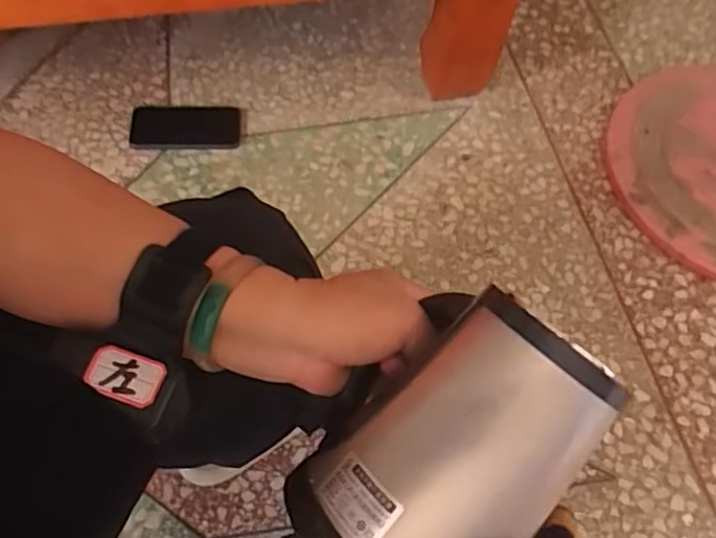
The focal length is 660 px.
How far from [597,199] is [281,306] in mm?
770

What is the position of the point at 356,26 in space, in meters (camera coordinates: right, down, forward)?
(-0.002, -0.410, 1.128)

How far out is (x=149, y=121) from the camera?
985 millimetres

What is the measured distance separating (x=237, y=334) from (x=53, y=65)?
88.3 centimetres

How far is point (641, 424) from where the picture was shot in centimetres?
81.6

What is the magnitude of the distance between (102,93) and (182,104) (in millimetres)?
124

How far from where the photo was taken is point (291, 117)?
3.361 ft

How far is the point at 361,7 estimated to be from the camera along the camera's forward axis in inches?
45.52

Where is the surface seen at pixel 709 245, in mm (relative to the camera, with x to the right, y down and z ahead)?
(478, -32, 919)

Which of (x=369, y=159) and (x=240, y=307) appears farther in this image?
(x=369, y=159)

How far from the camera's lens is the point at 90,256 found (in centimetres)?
32.3

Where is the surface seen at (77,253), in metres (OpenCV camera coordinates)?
(-0.138, -0.007, 0.323)

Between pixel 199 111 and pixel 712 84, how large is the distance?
811 millimetres

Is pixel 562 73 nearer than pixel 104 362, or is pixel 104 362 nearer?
pixel 104 362

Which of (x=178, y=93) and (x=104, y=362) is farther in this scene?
(x=178, y=93)

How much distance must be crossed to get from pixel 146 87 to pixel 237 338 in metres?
0.81

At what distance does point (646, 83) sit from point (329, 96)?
51.8 cm

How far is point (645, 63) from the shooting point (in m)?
1.14

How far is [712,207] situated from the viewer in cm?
94.0

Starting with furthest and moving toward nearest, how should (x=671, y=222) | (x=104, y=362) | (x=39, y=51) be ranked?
(x=39, y=51)
(x=671, y=222)
(x=104, y=362)

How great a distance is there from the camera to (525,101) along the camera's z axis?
107.0cm

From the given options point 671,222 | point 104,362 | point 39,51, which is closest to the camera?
point 104,362

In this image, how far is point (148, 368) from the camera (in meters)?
0.32
